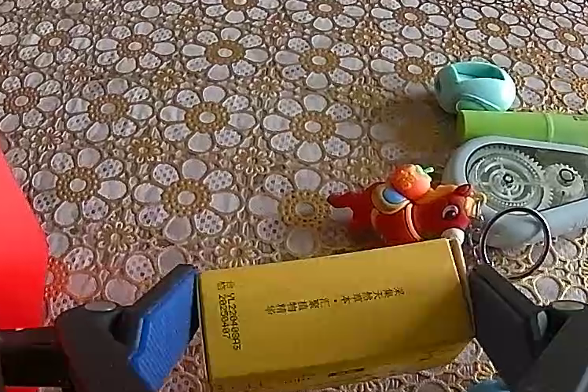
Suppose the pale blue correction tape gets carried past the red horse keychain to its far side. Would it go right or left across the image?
Left
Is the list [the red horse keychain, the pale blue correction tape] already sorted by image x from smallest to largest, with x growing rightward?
Yes
